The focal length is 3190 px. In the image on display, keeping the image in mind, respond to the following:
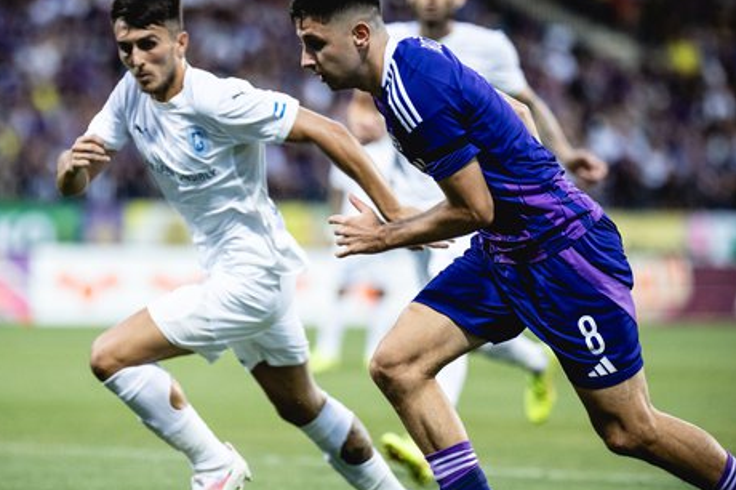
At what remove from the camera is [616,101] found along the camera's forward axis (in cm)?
6533

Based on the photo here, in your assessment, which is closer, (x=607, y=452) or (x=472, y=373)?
(x=607, y=452)

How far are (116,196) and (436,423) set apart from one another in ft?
126

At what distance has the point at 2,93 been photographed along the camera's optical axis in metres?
53.5

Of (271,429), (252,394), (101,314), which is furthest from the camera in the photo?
(101,314)

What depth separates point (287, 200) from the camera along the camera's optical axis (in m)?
52.7

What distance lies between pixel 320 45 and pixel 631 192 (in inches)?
1878

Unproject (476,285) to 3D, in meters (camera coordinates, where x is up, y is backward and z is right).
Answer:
(-0.16, -12.66, 0.43)

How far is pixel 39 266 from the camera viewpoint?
47.7 meters

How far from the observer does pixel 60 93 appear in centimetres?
5417

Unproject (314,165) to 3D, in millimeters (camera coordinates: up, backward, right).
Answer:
(1363, -54856, -923)

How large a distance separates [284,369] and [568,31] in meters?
55.8

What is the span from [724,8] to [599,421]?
6142 centimetres

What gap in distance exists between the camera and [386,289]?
28927 mm

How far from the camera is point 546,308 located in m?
12.2

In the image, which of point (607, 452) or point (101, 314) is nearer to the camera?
point (607, 452)

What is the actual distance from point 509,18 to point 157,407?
53969mm

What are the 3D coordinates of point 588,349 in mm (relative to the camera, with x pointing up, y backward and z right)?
(-395, -12013, 828)

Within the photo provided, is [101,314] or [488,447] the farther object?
[101,314]

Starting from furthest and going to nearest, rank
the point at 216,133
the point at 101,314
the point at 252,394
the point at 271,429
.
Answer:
the point at 101,314 → the point at 252,394 → the point at 271,429 → the point at 216,133

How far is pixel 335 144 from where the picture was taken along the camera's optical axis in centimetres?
1391

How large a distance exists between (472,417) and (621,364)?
15.2 meters

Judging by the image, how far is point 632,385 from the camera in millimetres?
12092
